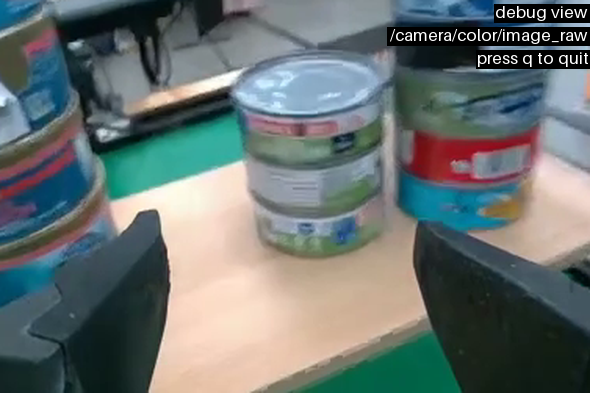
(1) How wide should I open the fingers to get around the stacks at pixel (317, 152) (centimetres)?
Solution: about 7.5 cm
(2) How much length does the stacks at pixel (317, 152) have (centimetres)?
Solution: about 12.1 cm
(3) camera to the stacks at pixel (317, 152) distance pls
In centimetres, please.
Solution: about 26.0 cm
